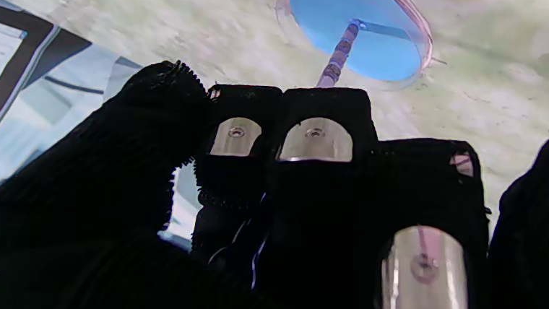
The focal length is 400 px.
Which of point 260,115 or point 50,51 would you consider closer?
point 260,115

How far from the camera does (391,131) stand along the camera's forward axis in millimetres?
317

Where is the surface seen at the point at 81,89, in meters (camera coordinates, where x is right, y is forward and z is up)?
(-0.290, 0.635, 0.102)

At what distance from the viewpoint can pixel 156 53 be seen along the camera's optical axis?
1.535 feet

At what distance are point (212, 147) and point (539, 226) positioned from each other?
6.7 cm

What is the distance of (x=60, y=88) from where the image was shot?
64.1cm

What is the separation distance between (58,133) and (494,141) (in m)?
0.580

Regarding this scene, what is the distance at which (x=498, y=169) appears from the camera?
0.905ft

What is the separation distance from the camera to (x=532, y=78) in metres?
0.174

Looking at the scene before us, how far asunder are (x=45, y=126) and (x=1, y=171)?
0.260 feet

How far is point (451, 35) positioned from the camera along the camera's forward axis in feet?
0.582

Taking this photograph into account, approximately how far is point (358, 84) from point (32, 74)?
589 millimetres

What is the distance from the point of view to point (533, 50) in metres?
0.159

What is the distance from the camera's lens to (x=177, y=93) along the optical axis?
0.327ft

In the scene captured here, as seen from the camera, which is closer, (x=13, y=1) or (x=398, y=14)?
(x=398, y=14)

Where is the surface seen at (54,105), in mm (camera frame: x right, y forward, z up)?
(-324, 630, 76)

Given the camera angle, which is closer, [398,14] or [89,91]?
[398,14]

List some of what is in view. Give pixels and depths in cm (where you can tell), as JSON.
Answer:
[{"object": "thin glass rod", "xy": [338, 58]}, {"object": "blue paper", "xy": [369, 36], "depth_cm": 20.9}]
